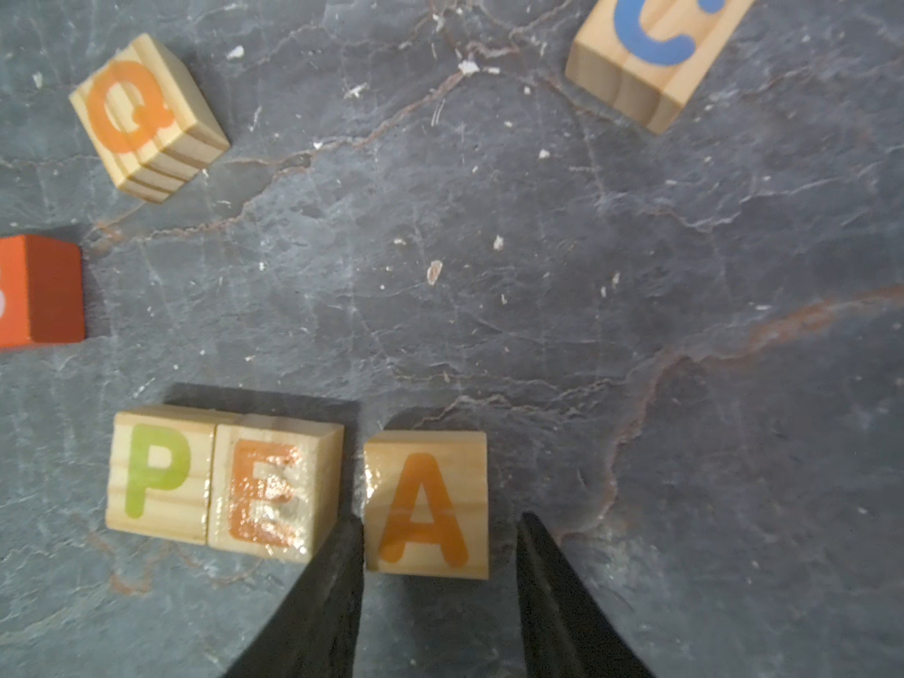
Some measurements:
What two moves in the plane normal to the approach direction would put the TCP in line with the block at (425, 469)? Give it in centimeters. Roughly is fine. Digits only. Count right and down as positive. [0, -2]
